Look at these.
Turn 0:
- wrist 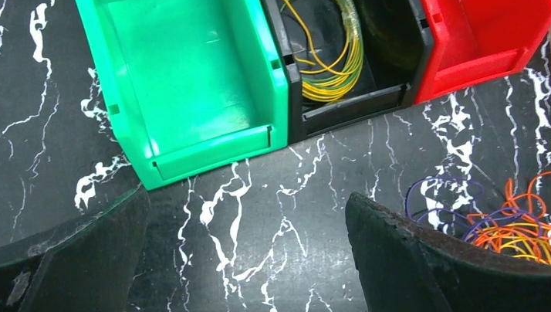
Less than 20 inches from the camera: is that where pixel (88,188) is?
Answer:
Yes.
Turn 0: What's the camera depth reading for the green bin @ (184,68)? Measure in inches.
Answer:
11.6
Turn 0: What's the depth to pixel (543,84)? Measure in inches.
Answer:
14.7
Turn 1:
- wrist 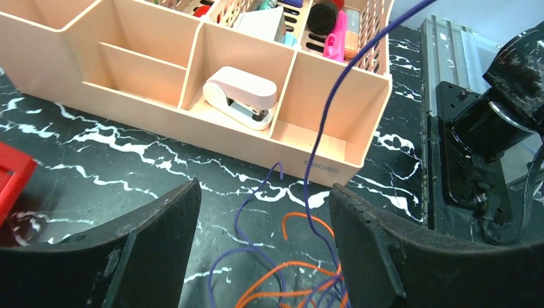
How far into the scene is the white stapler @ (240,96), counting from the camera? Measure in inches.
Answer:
9.2
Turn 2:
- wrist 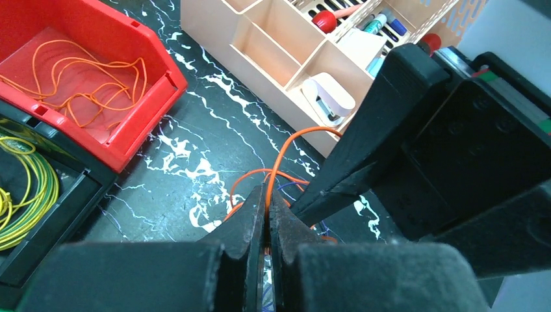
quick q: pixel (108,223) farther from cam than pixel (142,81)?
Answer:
No.
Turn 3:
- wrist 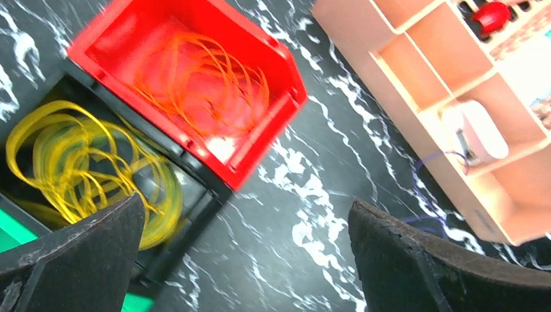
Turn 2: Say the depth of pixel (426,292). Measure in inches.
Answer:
1.2
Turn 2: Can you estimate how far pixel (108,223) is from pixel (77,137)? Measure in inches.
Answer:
3.6
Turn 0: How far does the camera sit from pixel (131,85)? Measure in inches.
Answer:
10.9
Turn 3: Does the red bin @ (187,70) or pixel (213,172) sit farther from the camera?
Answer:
red bin @ (187,70)
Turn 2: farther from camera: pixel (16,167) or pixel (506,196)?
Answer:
pixel (16,167)
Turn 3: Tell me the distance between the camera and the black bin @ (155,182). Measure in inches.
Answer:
13.1
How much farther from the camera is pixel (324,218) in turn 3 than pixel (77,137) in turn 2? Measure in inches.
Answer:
6.1
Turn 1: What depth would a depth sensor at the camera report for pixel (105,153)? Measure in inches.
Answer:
9.5
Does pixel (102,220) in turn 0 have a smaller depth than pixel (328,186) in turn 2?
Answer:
Yes.
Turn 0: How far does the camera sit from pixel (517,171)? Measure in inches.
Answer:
14.2
